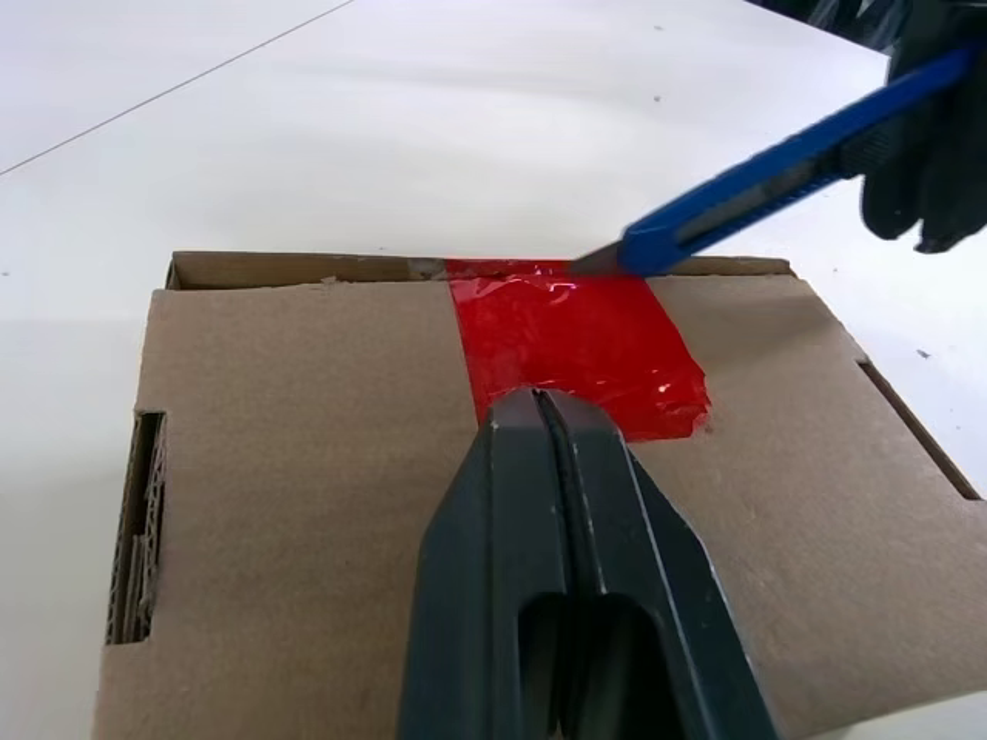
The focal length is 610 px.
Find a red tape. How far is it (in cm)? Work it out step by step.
Pixel: (580, 339)
Edge pixels: (459, 333), (696, 362)
Apparent size = sqrt((696 - 459)^2 + (362 - 333)^2) = 239 px
Real size: about 5.1 cm
Depth = focal length * real size / apparent size = 610 * 5.1 / 239 = 13.0 cm
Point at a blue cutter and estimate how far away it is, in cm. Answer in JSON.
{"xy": [773, 178], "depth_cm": 14.0}
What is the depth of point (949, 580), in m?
0.104
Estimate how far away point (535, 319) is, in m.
0.127
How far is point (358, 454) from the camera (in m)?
0.098
